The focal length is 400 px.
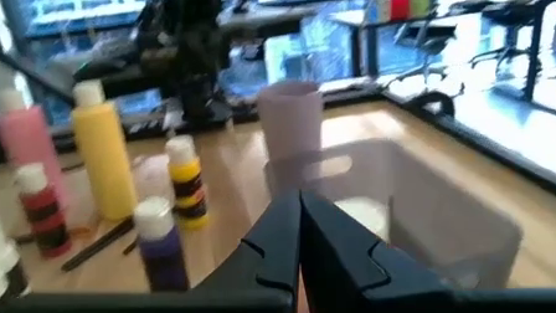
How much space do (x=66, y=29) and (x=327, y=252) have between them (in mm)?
3953

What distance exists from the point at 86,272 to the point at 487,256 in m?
0.355

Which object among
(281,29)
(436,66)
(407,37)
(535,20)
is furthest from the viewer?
(436,66)

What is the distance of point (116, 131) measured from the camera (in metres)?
0.457

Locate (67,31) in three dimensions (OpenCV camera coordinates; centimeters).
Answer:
(-184.1, -109.1, 338.7)

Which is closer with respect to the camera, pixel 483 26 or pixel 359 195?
pixel 359 195

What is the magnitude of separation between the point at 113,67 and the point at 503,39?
12.977 ft

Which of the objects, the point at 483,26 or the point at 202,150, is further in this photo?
the point at 483,26

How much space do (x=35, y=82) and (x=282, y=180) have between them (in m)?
0.512

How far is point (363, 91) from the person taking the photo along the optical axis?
816 millimetres

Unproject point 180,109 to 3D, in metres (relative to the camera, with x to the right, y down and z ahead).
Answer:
(-0.195, -0.094, 0.795)

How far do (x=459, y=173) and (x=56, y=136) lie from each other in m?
0.700

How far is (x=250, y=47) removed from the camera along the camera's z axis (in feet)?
1.973

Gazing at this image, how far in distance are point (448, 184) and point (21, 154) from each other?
18.21 inches

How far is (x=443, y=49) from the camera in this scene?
342.3cm

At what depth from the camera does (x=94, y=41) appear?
3.461 m

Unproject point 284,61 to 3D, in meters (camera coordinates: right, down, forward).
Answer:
(0.064, -0.887, 3.711)

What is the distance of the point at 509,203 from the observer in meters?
0.437

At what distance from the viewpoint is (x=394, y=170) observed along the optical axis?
416 mm

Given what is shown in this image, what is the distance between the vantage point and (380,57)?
3653 mm

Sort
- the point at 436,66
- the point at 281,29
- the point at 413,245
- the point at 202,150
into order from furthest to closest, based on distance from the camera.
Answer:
the point at 436,66, the point at 281,29, the point at 202,150, the point at 413,245

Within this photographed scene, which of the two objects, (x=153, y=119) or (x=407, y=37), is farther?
(x=407, y=37)

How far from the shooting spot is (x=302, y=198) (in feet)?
0.318
